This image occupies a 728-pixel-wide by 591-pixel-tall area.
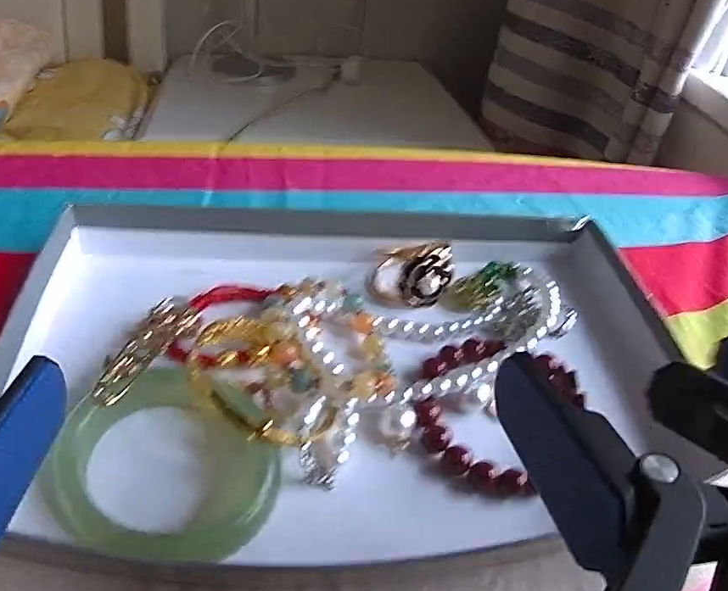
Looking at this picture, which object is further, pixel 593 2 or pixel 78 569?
pixel 593 2

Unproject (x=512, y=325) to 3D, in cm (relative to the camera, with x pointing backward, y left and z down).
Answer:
(-24.5, -7.1, 1.6)

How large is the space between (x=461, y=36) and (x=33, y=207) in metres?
0.963

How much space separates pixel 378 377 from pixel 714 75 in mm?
704

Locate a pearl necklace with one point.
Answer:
[452, 326]

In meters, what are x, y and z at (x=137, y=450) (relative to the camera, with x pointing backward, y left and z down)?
(-0.174, 0.081, 0.060)

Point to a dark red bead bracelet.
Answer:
(462, 459)

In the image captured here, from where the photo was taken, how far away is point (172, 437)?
0.596 ft

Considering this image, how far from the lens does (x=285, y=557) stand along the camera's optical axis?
158mm

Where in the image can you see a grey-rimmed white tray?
[46, 268]

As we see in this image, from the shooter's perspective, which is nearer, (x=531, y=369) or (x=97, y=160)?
(x=531, y=369)

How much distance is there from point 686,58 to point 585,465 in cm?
61.3

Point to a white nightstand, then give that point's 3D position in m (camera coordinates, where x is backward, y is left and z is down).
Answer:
[367, 105], at (-0.793, -0.011, -0.299)

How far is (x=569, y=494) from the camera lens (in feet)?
0.278

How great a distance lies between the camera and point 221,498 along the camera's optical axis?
164 millimetres

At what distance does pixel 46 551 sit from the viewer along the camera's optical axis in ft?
0.398

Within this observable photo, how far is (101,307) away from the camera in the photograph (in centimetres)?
22.2

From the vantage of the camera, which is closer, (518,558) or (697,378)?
(697,378)

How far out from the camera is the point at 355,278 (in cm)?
26.5

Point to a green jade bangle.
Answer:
(80, 471)

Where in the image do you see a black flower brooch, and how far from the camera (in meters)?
(422, 280), 0.245 meters

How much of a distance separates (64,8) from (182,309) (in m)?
0.904

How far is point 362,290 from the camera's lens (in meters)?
0.259
